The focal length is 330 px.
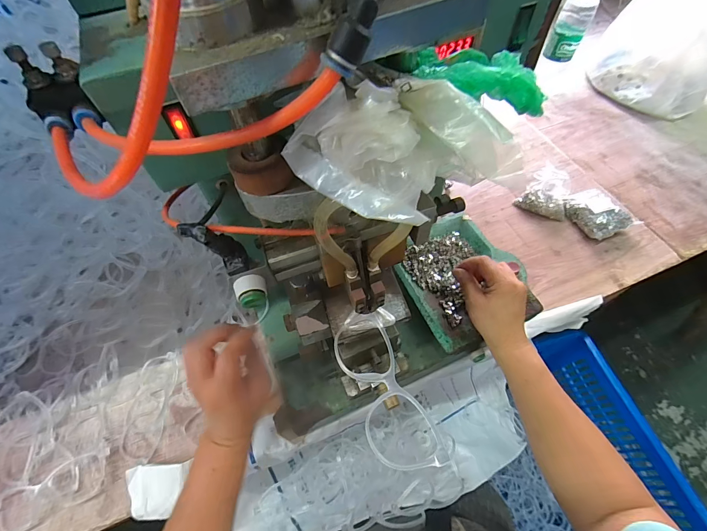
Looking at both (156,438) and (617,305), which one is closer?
(156,438)

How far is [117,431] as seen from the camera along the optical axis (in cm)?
44.5

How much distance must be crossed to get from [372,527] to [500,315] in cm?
32.7

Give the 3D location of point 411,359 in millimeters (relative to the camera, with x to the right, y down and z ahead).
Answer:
(77, 125, 434)

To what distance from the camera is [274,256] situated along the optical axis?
246mm

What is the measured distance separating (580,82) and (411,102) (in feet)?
3.01

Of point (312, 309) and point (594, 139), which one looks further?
point (594, 139)

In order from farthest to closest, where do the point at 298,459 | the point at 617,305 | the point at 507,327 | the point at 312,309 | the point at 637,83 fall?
the point at 617,305
the point at 637,83
the point at 298,459
the point at 507,327
the point at 312,309

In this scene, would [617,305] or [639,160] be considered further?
[617,305]

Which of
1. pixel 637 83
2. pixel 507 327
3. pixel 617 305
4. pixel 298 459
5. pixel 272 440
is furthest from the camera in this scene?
pixel 617 305

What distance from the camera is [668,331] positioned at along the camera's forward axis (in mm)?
1185

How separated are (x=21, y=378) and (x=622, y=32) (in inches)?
50.59

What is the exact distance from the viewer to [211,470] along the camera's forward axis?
312 millimetres

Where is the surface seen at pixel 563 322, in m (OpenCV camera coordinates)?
(0.317, 0.086, 0.496)

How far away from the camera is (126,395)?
47.0 centimetres

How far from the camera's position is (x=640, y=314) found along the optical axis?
3.941 ft

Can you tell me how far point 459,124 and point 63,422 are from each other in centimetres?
61.2

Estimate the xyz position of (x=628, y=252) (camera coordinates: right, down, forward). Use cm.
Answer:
(46.2, -2.1, 55.3)

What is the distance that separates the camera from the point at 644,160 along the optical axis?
0.66 m

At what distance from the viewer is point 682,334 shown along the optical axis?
3.871 feet

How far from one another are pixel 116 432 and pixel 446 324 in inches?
18.36

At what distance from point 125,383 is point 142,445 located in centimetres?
9.5

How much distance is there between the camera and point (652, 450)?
706mm
